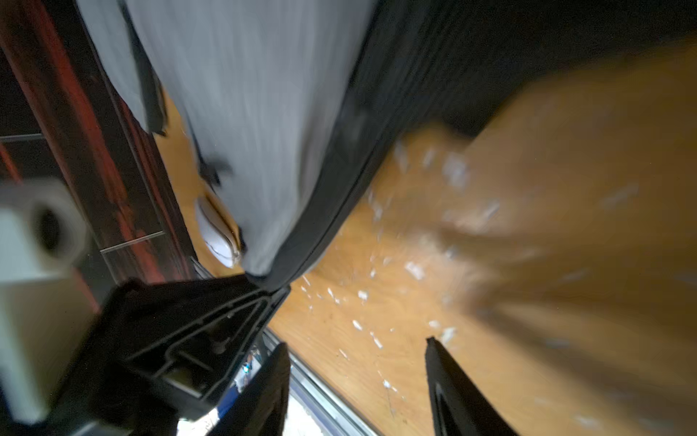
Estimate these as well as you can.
Left or right of the claw is the mouse located at column 219, row 233? Return JSON. Answer: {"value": "left"}
Along the approach direction, how far must the gripper still advance to reach the mouse located at column 219, row 233 in centimeters? Return JSON. Answer: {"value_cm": 19.9}
